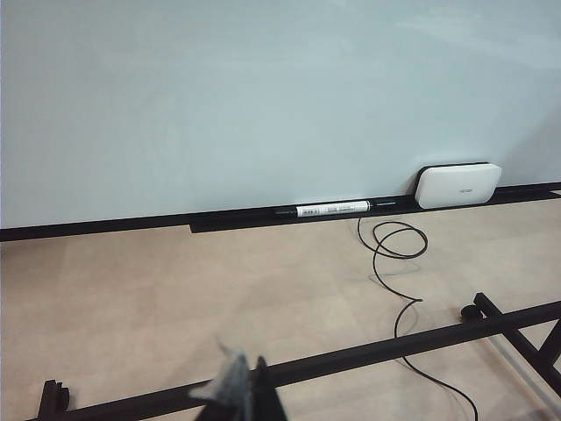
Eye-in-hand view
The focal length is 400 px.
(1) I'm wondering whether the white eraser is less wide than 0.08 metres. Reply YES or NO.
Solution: YES
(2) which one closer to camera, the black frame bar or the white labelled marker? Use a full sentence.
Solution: Of the two, the black frame bar and the white labelled marker, the one nearest the camera is the white labelled marker.
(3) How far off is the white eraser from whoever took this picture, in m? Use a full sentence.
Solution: The white eraser lies at roughly 0.563 metres from the camera.
